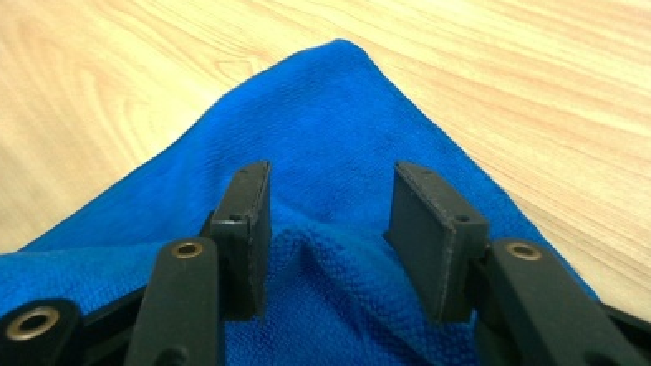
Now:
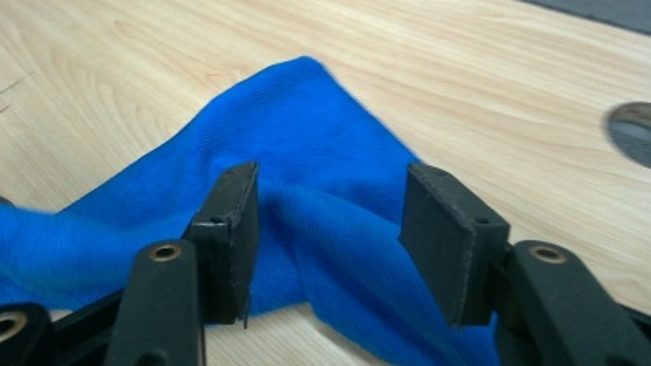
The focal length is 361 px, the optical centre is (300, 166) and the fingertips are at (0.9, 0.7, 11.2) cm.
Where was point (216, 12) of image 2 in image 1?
out of view
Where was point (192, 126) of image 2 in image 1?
[197, 132]
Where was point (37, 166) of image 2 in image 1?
out of view
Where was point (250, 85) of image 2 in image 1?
[273, 77]
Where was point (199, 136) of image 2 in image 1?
[206, 147]
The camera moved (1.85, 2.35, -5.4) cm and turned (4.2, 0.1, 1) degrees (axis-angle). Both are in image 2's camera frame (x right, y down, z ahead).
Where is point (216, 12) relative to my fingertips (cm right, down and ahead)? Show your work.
Match in image 1: out of view, so can't triangulate
Depth ≈ 31.1 cm
Right of the camera = (x − centre x) × depth / focal length = (216 − 300) × 31.1 / 361 = -7.2 cm
Down from the camera = (y − centre y) × depth / focal length = (12 − 166) × 31.1 / 361 = -13.3 cm
From the fingertips = (right, down, depth) − fingertips = (-7.2, -13.3, 31.1) − (0.9, 0.7, 11.2) = (-8.1, -14.0, 19.9) cm
Would closing now pinch that exact spot? no
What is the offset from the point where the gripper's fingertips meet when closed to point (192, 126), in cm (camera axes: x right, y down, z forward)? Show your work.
Match in image 1: (197, 132)
Lens distortion: small
With the camera's turn undone = (197, 132) rotated by (-4.2, -0.1, -1) degrees = (196, 160)
Parallax in y = 160 − 126 = 34 px
Pixels from centre = 160 − 166 = -6 px
Depth = (focal length × move down − pixels from centre × move ahead) / parallax = (361 × 2.35 − (-6) × (-5.4)) / 34 = (848.35 − 32.4) / 34 = 815.95 / 34 = 24.0 cm
Right of the camera = (x − centre x) × depth / focal length = (192 − 300) × 24.0 / 361 = -7.2 cm
Down from the camera = (y − centre y) × depth / focal length = (126 − 166) × 24.0 / 361 = -2.7 cm
From the fingertips = (right, down, depth) − fingertips = (-7.2, -2.7, 24.0) − (0.9, 0.7, 11.2) = (-8.1, -3.4, 12.8) cm
Would closing now pinch that exact spot? no
